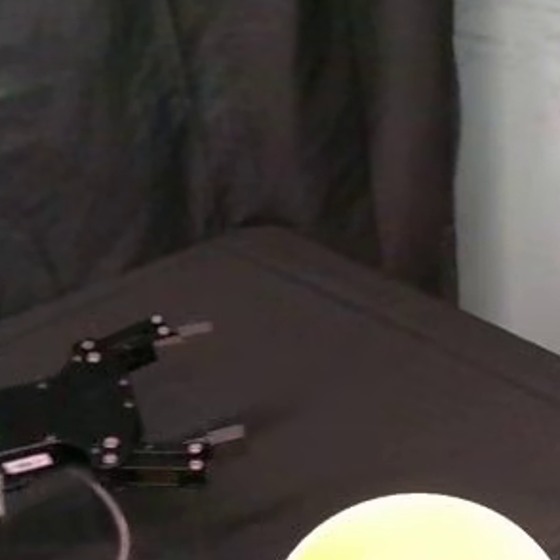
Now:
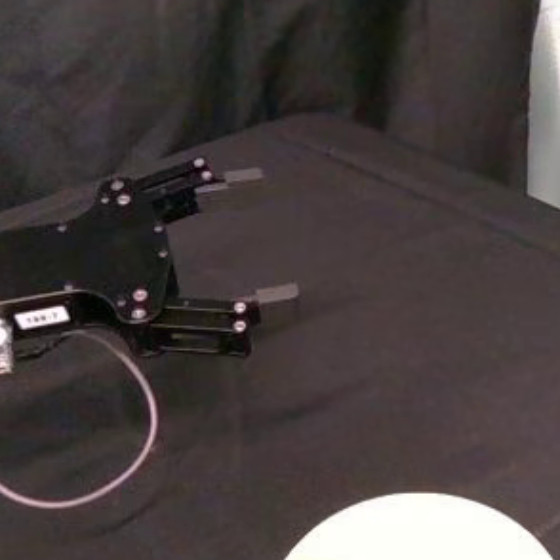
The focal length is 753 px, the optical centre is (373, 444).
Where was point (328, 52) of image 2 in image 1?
[272, 175]
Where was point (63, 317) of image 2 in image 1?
[46, 462]
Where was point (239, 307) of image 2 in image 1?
[194, 448]
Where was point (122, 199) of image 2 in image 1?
[92, 356]
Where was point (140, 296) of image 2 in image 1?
[110, 443]
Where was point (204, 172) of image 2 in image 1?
[162, 327]
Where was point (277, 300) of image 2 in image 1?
[227, 439]
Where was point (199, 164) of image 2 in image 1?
[157, 321]
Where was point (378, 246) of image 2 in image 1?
[320, 358]
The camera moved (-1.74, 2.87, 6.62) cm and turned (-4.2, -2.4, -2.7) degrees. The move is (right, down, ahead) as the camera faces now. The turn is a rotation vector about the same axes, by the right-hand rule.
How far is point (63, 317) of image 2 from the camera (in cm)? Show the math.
Same point in image 1: (46, 462)
Lens distortion: small
Without the rotation = (46, 462) rotated by (4.2, 2.4, 2.7) degrees = (83, 392)
Disparity in y = 392 − 317 = 75 px
Pixels from centre = 392 − 444 = -52 px
Depth = (focal length × move down − pixels from centre × move ahead) ÷ disparity = (753 × 2.87 − (-52) × 6.62) ÷ 75 = (2161.11 − (-344.24)) ÷ 75 = 2505.35 ÷ 75 = 33.4 cm
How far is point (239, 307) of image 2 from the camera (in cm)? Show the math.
Same point in image 1: (194, 448)
Lens distortion: small
Without the rotation = (194, 448) rotated by (4.2, 2.4, 2.7) degrees = (228, 385)
Disparity in y = 385 − 307 = 78 px
Pixels from centre = 385 − 444 = -59 px
Depth = (focal length × move down − pixels from centre × move ahead) ÷ disparity = (753 × 2.87 − (-59) × 6.62) ÷ 78 = (2161.11 − (-390.58)) ÷ 78 = 2551.69 ÷ 78 = 32.7 cm
